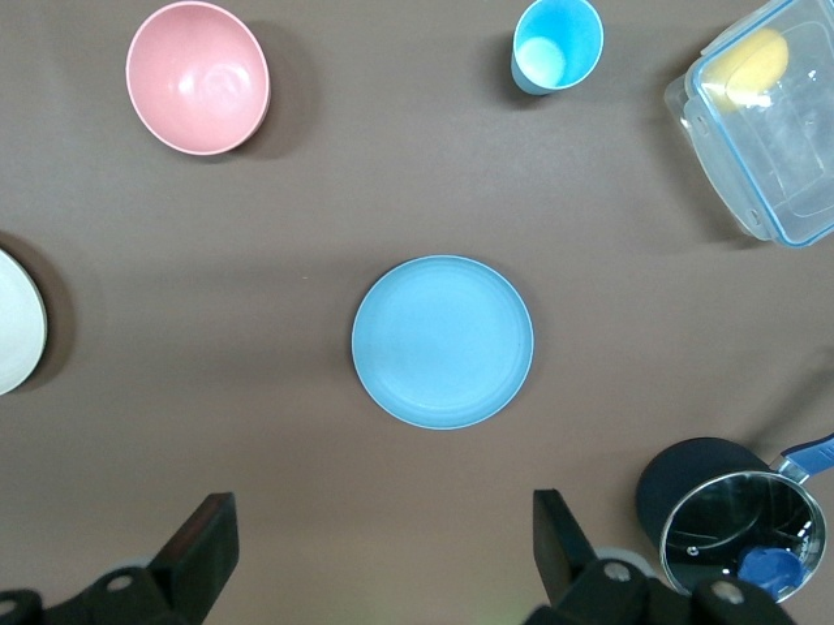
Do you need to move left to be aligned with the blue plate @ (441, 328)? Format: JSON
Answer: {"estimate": false}
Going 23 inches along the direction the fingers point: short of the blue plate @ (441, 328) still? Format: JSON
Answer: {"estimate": false}
